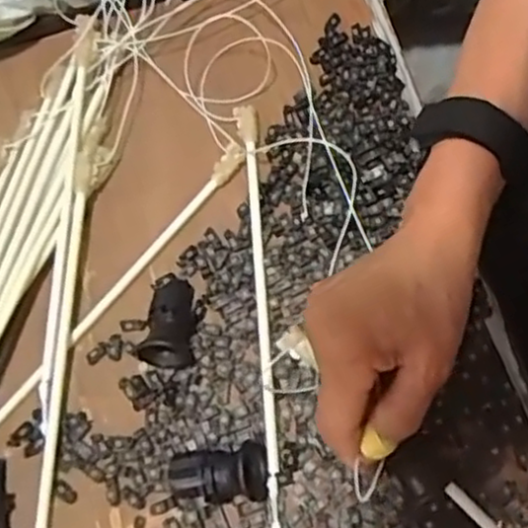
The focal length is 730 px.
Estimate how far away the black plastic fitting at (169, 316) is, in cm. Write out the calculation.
Opposite edges: (186, 280), (158, 368)
True span ≈ 5.3 cm
Apparent span = √((186 − 158)² + (368 − 280)²) = 92 px
Depth = focal length × true span / apparent span = 730 × 5.3 / 92 = 42.1 cm
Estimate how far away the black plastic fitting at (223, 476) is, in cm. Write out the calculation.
Opposite edges: (167, 476), (267, 470)
True span ≈ 5.3 cm
Apparent span = √((267 − 167)² + (476 − 470)²) = 100 px
Depth = focal length × true span / apparent span = 730 × 5.3 / 100 = 38.7 cm
